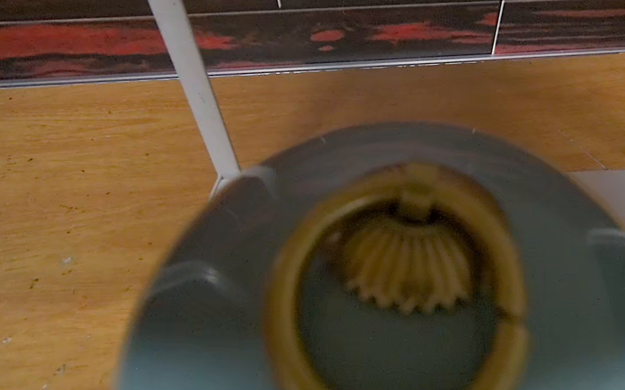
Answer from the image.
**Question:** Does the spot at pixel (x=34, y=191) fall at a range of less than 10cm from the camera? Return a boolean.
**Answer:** false

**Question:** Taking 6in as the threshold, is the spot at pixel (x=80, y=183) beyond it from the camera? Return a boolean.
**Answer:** true

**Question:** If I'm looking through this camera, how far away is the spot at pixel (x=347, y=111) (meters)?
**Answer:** 0.29m

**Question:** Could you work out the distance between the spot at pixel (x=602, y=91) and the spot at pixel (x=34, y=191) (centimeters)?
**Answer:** 42cm

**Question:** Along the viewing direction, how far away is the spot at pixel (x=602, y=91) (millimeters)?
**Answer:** 269mm

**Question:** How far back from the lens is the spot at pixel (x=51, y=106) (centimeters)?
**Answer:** 35cm

